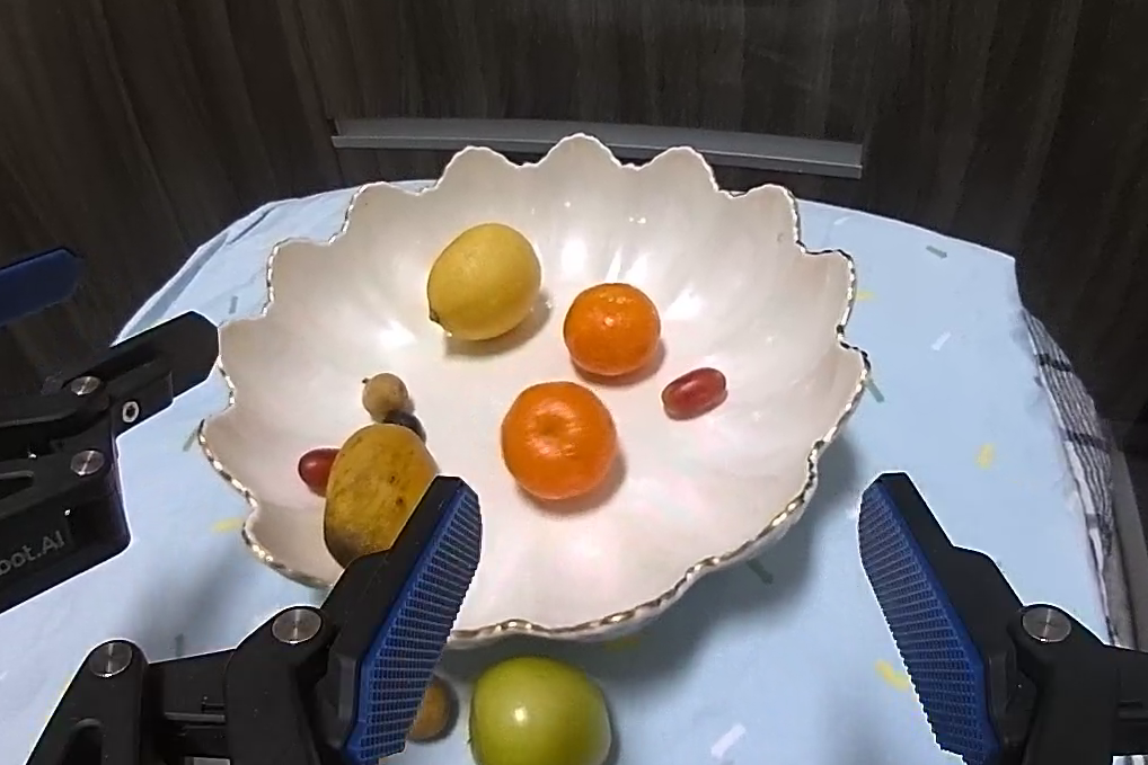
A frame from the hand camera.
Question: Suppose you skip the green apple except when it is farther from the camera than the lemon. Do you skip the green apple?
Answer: yes

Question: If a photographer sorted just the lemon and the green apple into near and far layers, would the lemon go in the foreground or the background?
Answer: the background

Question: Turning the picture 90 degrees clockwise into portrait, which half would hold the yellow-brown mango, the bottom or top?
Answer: top

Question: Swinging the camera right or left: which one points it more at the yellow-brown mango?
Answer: left

